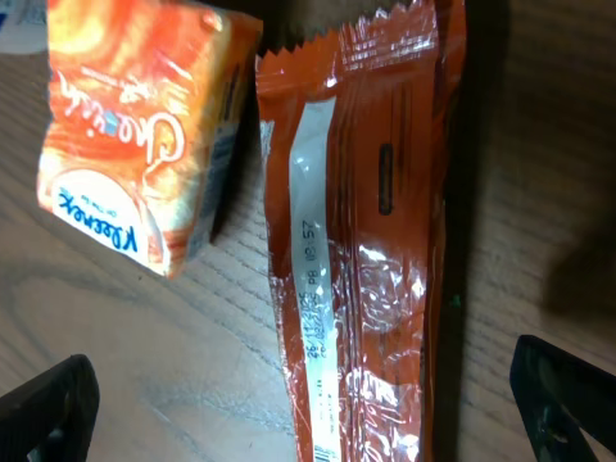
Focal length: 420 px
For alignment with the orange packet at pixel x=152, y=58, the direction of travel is left.
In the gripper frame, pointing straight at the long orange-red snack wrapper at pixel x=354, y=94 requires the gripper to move up.
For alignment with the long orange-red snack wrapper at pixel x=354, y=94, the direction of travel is right.
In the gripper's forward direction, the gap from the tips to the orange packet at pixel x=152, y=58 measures 3.5 centimeters.
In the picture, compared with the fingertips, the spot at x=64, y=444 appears lower.
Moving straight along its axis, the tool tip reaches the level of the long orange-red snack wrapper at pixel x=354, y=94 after 2.3 centimeters.
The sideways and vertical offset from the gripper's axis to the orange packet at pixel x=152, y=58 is 3.4 centimeters left and 6.7 centimeters up.
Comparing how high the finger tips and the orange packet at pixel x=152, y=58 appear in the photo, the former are lower.
